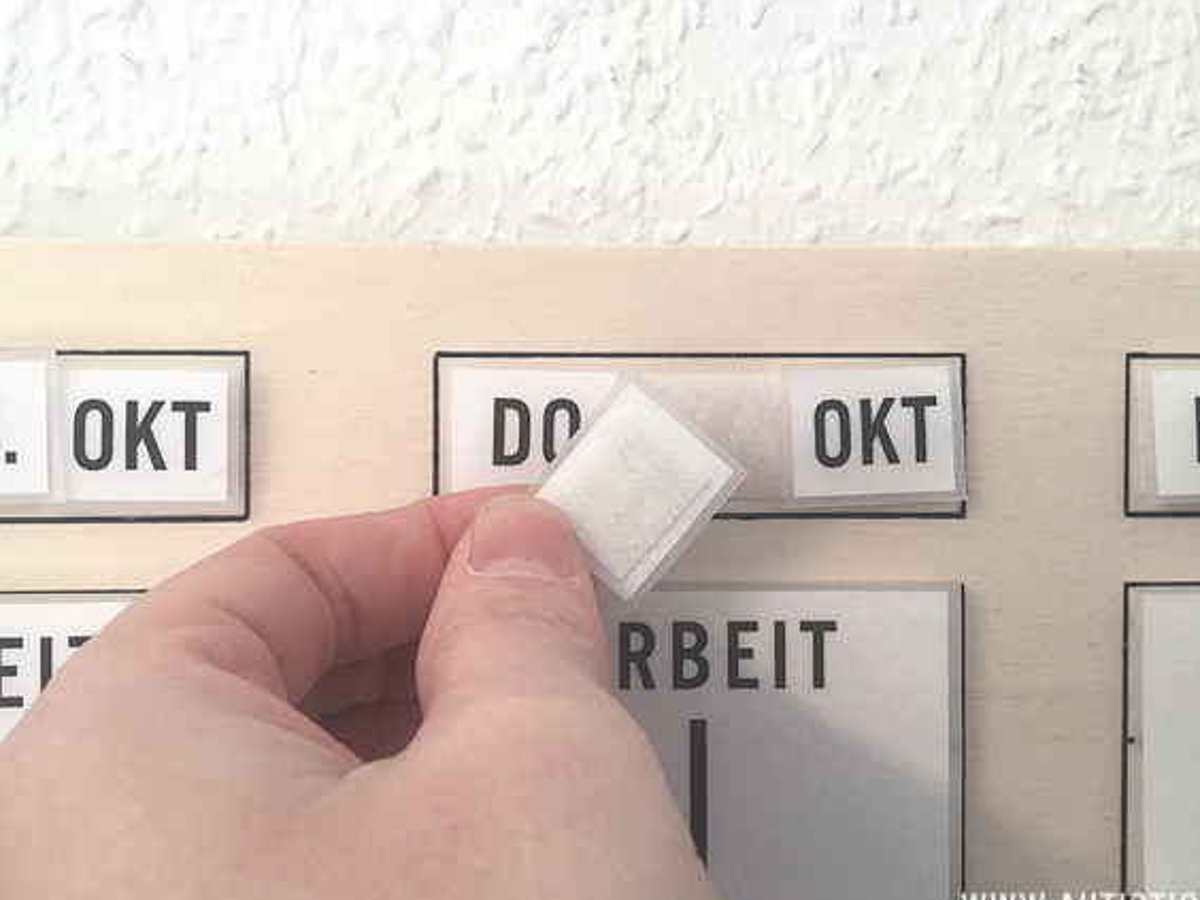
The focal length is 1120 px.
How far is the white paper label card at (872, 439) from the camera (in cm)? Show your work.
Edges: (791, 430), (956, 430)
Physical size ≈ 2.3 cm
Apparent size = 956 - 791 = 165 px
Distance = focal length × physical size / apparent size = 1120 × 2.3 / 165 = 15.6 cm
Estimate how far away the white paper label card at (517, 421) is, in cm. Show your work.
Edges: (441, 393), (609, 393)
Physical size ≈ 2.3 cm
Apparent size = 609 - 441 = 168 px
Distance = focal length × physical size / apparent size = 1120 × 2.3 / 168 = 15.3 cm
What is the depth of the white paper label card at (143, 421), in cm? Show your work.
Edges: (60, 429), (229, 430)
Physical size ≈ 2.3 cm
Apparent size = √((229 - 60)² + (430 - 429)²) = 169 px
Distance = focal length × physical size / apparent size = 1120 × 2.3 / 169 = 15.2 cm
